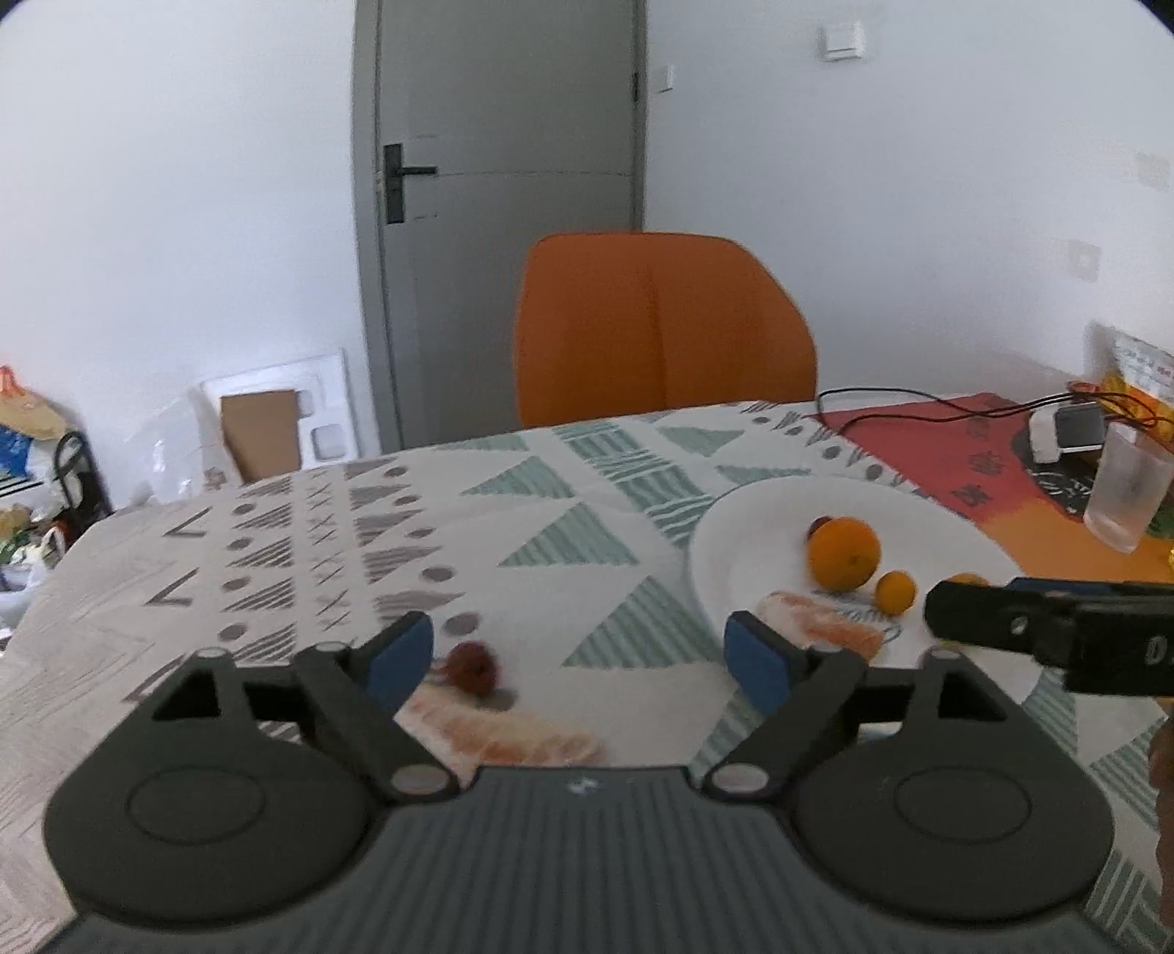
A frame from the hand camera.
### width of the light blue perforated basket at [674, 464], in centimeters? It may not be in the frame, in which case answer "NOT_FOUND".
NOT_FOUND

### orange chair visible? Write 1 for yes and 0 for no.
1

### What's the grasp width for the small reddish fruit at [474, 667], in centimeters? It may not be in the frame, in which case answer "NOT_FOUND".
Probably around 2.5 cm.

